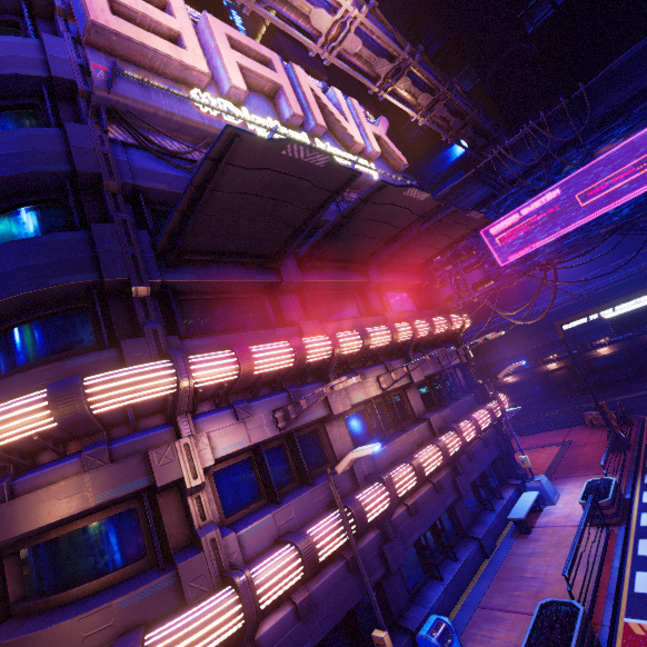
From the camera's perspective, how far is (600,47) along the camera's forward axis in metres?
60.0

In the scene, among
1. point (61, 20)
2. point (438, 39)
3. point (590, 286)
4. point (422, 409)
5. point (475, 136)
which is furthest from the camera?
point (438, 39)

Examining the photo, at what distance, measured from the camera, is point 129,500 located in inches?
286

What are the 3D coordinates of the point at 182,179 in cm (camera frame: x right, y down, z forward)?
(-437, -444, 1111)

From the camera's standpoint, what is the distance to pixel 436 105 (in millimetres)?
25171

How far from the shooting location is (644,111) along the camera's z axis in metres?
17.0

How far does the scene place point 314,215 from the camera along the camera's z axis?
35.0ft

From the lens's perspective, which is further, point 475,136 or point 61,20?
point 475,136

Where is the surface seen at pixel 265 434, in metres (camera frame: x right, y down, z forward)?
(-1.55, 2.94, 9.29)

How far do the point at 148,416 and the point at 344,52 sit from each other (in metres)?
20.8

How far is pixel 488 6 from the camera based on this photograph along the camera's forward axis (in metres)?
60.1

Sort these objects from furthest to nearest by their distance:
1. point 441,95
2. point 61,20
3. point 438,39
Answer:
point 438,39, point 441,95, point 61,20

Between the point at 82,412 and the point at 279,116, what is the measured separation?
12.9m

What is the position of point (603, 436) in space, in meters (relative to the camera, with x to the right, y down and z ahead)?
(16.69, 6.78, 21.33)

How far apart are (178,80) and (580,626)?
701 inches

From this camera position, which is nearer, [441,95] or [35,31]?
[35,31]

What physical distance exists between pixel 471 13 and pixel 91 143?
76.5 m

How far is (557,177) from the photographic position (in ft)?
63.9

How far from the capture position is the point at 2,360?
8.10 meters

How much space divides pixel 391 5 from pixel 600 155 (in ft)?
230

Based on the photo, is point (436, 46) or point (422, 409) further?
point (436, 46)

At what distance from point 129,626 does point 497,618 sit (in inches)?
386

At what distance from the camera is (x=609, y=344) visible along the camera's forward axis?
38.2 meters
